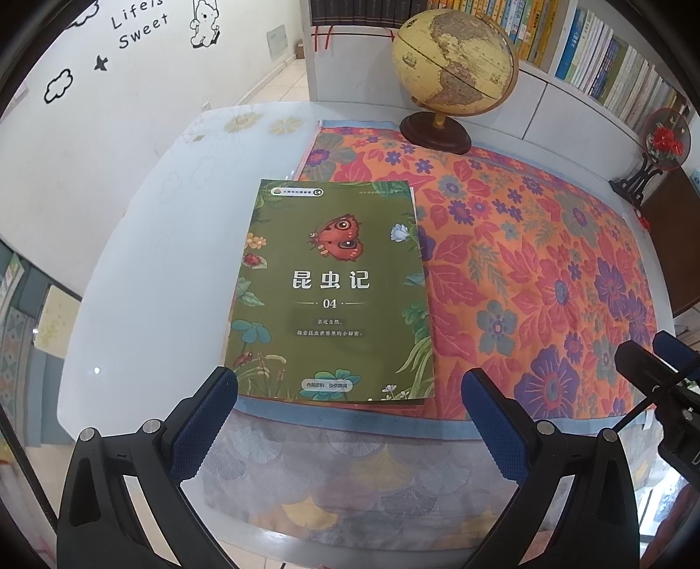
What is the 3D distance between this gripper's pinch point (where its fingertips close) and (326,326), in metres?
0.085

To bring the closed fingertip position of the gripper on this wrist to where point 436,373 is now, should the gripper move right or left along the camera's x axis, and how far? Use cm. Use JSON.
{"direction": "right", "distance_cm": 9.0}

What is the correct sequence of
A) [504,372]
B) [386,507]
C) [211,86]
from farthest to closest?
[211,86] > [504,372] > [386,507]

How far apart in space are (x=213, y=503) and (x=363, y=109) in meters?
0.690

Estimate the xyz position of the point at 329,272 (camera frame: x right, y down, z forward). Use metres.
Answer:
(-0.015, -0.017, 0.233)

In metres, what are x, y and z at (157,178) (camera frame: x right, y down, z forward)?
(-0.378, -0.225, 0.402)

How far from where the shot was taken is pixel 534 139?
0.439 m

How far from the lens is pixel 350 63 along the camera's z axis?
39.2 centimetres

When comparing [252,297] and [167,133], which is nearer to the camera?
[252,297]

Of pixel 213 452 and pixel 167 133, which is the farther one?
pixel 167 133

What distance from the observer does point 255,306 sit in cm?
21.9

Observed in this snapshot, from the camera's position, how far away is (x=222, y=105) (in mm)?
1554

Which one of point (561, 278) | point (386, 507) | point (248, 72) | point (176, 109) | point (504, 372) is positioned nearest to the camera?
point (386, 507)

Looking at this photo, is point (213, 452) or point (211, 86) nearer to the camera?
point (213, 452)

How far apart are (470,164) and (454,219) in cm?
13.8

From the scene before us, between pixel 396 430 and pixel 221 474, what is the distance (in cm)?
18.7

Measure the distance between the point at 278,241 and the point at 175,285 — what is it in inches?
6.85

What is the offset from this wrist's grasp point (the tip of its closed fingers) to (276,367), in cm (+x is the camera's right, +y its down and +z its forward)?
(-5.5, 2.4, 7.1)

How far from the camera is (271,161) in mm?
393

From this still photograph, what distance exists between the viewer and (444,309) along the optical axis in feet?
0.908

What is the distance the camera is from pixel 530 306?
27.7 cm

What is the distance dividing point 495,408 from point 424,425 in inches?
7.07

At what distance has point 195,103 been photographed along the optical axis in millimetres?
1248

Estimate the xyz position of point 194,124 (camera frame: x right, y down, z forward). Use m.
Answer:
(-0.371, -0.407, 0.484)

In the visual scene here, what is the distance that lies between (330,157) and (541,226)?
0.348 metres

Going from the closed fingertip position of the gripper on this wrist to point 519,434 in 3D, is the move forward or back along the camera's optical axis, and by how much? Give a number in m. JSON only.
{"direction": "back", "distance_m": 0.070}

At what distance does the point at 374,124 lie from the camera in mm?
432
